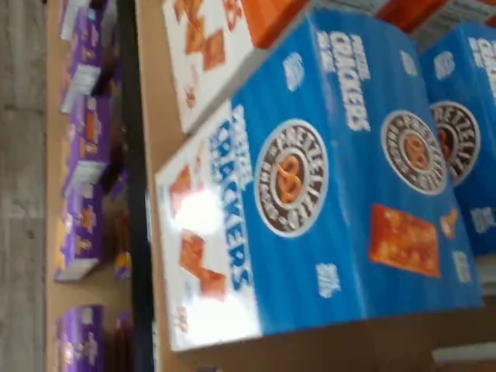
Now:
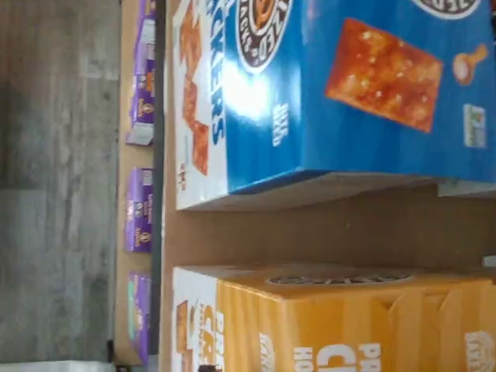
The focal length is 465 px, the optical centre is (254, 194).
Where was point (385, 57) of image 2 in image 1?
[402, 228]
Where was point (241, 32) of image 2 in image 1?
[263, 203]
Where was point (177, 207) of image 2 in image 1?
[174, 348]
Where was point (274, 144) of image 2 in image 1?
[323, 296]
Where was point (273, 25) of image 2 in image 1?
[303, 203]
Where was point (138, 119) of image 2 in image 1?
[76, 257]
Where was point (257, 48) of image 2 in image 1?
[286, 217]
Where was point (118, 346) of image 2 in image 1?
out of view
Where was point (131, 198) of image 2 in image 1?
[69, 340]
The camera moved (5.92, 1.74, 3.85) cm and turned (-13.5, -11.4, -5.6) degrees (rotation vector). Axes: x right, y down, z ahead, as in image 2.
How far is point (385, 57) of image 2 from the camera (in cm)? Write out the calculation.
In image 1: (402, 228)
Lens distortion: small
With the camera's turn undone = (402, 228) rotated by (13.5, 11.4, 5.6) degrees = (515, 136)
Parallax in x = 515 - 385 = 130 px
Pixels from centre = 515 - 254 = 261 px
Depth = (focal length · move right - pixels from centre · move ahead) / parallax = (465 · 5.92 - 261 · 3.85) / 130 = (2752.8 - 1004.85) / 130 = 1747.95 / 130 = 13.4 cm
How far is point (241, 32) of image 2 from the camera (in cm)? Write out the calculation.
In image 1: (263, 203)
Lens distortion: small
With the camera's turn undone = (263, 203) rotated by (13.5, 11.4, 5.6) degrees = (363, 96)
Parallax in x = 363 - 241 = 122 px
Pixels from centre = 363 - 254 = 109 px
Depth = (focal length · move right - pixels from centre · move ahead) / parallax = (465 · 5.92 - 109 · 3.85) / 122 = (2752.8 - 419.65) / 122 = 2333.15 / 122 = 19.1 cm
